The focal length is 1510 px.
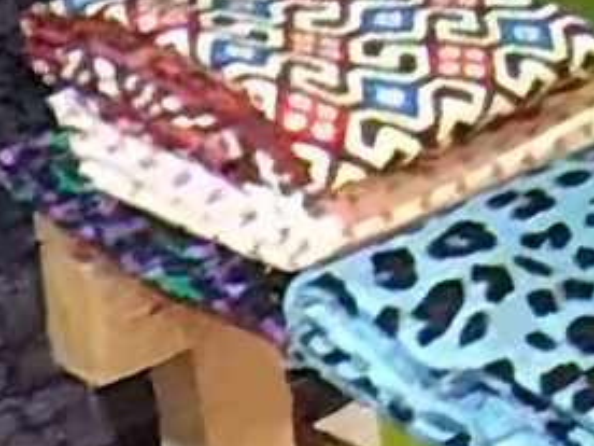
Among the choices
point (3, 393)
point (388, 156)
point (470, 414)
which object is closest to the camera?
point (470, 414)

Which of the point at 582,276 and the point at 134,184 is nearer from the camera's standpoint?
the point at 582,276

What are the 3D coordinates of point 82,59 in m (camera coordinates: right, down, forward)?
(-0.079, -0.060, 0.575)

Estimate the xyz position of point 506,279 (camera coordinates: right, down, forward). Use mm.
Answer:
(68, 18, 486)

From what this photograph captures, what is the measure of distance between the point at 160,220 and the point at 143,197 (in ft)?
0.037

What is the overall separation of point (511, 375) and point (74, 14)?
0.237 m

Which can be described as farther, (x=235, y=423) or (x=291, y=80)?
(x=235, y=423)

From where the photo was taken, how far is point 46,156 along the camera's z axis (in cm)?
61.6

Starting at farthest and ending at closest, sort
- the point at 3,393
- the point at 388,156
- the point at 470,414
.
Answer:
the point at 3,393
the point at 388,156
the point at 470,414

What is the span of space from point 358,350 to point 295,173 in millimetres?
71

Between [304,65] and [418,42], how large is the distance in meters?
0.055

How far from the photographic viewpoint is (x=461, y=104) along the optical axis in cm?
54.4

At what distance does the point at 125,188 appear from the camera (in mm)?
580

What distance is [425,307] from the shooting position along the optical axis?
0.476m

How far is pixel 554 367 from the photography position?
0.443 meters

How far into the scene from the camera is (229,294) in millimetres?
549

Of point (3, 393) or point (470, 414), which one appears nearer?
point (470, 414)

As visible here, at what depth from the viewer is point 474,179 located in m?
0.565

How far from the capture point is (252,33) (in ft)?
1.825

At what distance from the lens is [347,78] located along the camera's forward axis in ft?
1.782

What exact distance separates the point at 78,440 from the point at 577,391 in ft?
1.371

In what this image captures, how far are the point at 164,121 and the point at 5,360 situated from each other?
0.804 feet

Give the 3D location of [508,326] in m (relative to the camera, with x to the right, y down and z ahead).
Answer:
(0.065, 0.032, 0.461)
